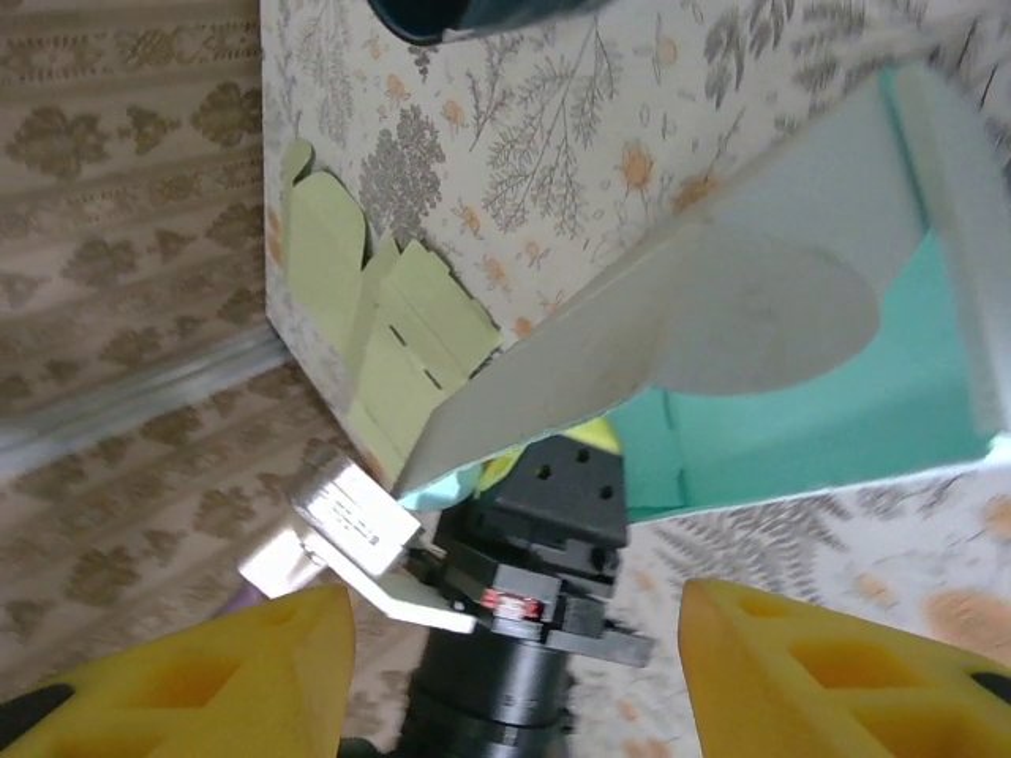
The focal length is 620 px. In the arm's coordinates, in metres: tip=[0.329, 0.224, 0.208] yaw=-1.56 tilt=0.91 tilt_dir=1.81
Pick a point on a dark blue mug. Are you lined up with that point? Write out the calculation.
Dark blue mug: pixel (433, 22)
Spot straight below the gripper: (988, 259)
Error right in the picture ~ -0.175 m
Error up in the picture ~ 0.060 m
Picture right, in the arm's axes = (cos(yaw), sin(yaw)) = (cos(-1.56), sin(-1.56)) = (0.011, -1.000)
Picture up, in the arm's axes = (-sin(yaw), cos(yaw)) = (1.000, 0.011)
Move = error right * picture right + error up * picture up = -0.175 * (0.011, -1.000) + 0.060 * (1.000, 0.011) = (0.058, 0.176) m
Target = tip + move = (0.329, 0.224) + (0.058, 0.176) = (0.387, 0.400) m
Length of the move = sqrt(0.058**2 + 0.176**2) = 0.185 m
Lined up (within 0.02 m)? 0.185 >= 0.02, so no
